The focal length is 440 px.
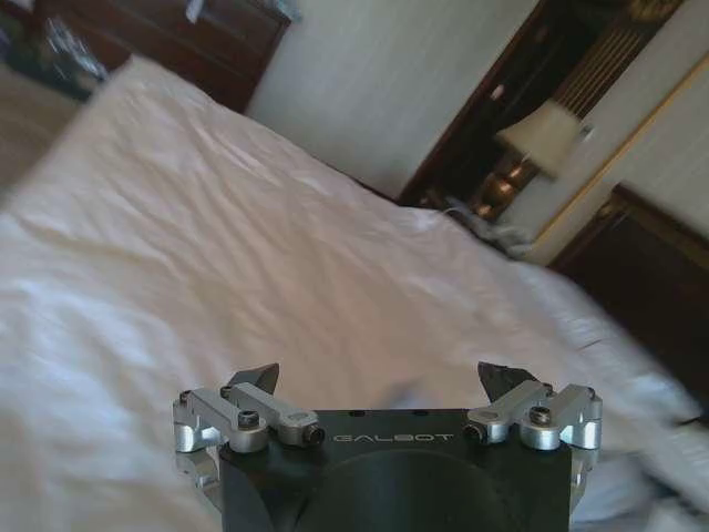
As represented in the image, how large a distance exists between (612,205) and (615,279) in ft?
1.279

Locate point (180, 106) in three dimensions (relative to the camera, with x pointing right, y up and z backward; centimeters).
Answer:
(-46.5, 43.5, -114.5)

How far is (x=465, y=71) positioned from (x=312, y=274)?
10.555 feet

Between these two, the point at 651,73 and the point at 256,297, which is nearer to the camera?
the point at 256,297

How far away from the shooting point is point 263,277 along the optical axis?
74.5 cm

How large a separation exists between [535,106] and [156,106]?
3.238 metres

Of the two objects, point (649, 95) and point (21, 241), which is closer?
point (21, 241)

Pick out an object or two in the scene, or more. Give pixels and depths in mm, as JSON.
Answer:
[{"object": "white duvet", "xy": [222, 255], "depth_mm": 728}]

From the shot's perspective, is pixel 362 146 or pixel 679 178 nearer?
pixel 679 178

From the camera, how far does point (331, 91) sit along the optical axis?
3.325 m

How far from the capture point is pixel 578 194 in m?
2.421

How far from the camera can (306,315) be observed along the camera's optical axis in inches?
28.85

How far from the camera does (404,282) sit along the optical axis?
1126 mm

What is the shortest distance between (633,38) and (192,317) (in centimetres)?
293.7

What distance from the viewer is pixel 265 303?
0.690 m

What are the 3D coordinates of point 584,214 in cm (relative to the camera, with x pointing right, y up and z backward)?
(123.7, 31.1, -235.5)

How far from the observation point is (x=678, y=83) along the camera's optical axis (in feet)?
7.086

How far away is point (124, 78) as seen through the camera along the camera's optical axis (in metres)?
1.096
